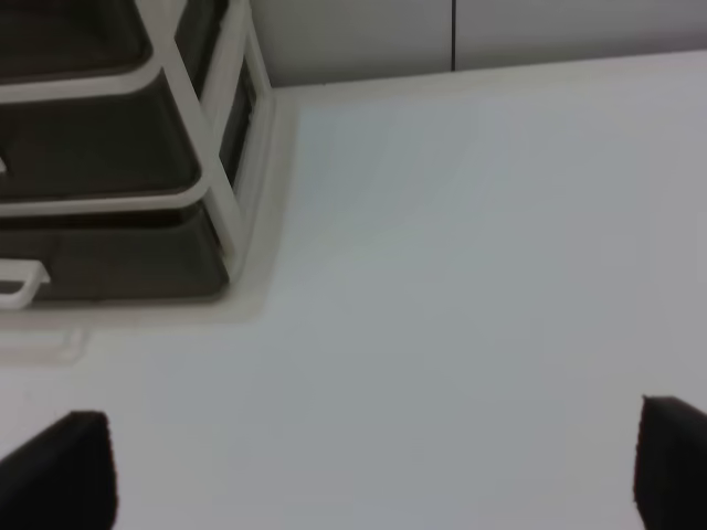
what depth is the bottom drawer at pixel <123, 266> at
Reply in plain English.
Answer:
The distance between the lens and the bottom drawer at pixel <123, 266> is 467 mm.
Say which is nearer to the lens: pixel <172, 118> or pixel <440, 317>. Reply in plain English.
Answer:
Looking at pixel <172, 118> and pixel <440, 317>, the camera sits closer to pixel <172, 118>.
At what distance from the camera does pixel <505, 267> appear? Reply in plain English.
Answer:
In this image, the depth of pixel <505, 267> is roughly 495 mm.
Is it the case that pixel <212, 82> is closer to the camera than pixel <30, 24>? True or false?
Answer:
False.
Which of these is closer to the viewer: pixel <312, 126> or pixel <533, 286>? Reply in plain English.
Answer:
Of pixel <533, 286> and pixel <312, 126>, the one nearer the lens is pixel <533, 286>.
